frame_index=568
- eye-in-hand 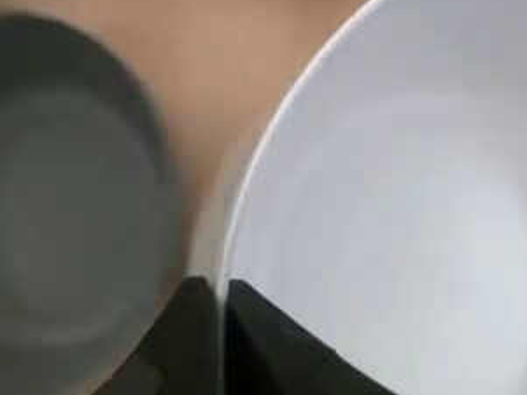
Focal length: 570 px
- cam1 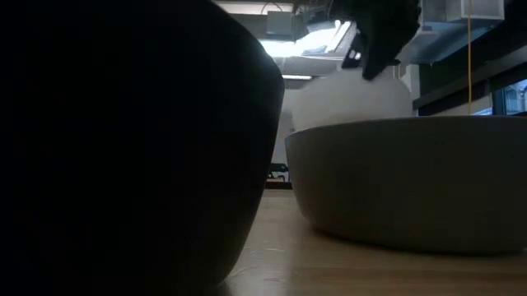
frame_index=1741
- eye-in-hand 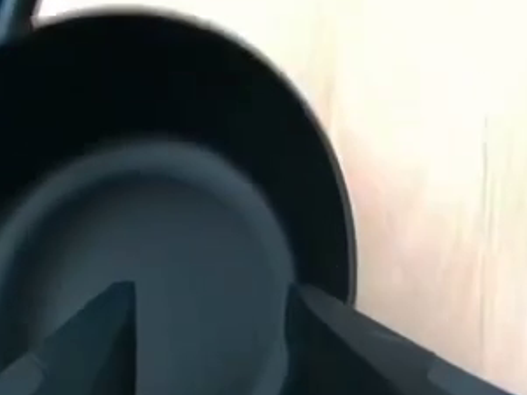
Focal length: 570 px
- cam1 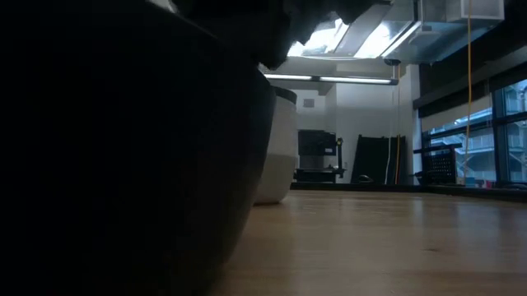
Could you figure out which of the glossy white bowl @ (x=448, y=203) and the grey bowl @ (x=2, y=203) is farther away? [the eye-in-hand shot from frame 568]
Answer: the grey bowl
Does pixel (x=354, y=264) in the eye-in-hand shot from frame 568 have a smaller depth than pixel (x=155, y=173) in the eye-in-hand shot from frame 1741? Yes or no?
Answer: yes
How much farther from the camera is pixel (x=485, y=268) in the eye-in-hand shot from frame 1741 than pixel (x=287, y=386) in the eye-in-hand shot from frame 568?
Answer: 108 millimetres
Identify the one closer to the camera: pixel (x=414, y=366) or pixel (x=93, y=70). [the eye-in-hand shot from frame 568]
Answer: pixel (x=414, y=366)
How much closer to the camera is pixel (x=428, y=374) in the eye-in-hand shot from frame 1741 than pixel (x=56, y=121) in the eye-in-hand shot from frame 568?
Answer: 196 millimetres
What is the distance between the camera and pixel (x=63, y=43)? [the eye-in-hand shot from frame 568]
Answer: 239 millimetres
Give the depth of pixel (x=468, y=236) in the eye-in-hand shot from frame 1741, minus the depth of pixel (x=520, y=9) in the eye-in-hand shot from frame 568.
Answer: 39 millimetres
